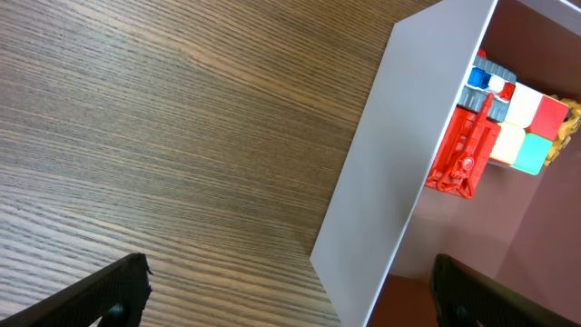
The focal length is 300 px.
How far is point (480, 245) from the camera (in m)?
0.269
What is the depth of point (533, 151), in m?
0.195
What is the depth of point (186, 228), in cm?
21.5
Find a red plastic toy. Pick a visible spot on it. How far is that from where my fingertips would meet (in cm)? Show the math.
Where the fingertips would meet: pixel (288, 268), depth ≈ 9.5 cm
Red plastic toy: pixel (470, 135), depth ≈ 16.0 cm
Forward = object depth − fingertip depth = 16.0 − 9.5 = 6.5 cm
Right of the fingertips ≈ 9.9 cm
Down from the fingertips ≈ -4.9 cm
Straight-line distance = √(forward² + right² + down²) = √(6.5² + 9.9² + (-4.9)²) = 12.8 cm
